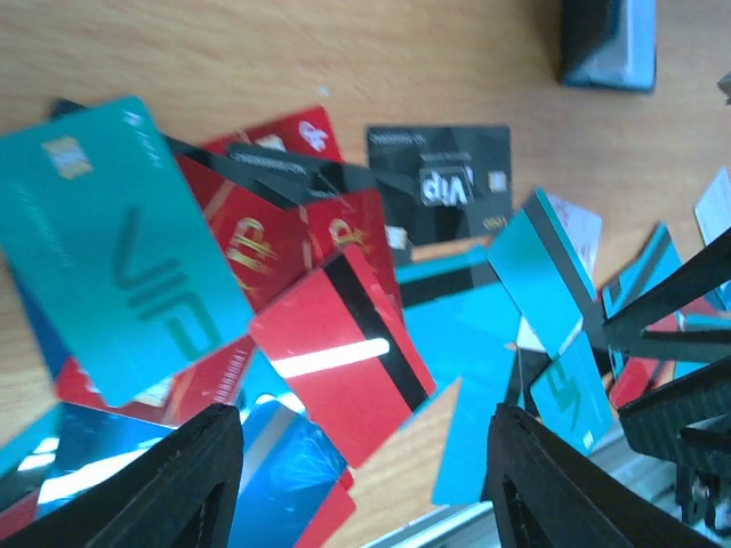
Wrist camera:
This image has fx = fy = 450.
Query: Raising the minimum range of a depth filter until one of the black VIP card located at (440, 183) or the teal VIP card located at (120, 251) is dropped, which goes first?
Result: the teal VIP card
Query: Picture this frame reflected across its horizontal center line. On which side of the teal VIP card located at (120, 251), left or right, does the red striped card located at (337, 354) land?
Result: right
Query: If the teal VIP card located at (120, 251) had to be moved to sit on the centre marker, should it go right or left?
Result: right
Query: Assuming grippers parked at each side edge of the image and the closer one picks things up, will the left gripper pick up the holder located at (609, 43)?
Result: no
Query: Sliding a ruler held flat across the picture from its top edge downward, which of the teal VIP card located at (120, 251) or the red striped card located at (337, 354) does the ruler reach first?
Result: the teal VIP card
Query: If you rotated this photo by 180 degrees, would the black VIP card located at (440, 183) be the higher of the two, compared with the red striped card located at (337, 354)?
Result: no
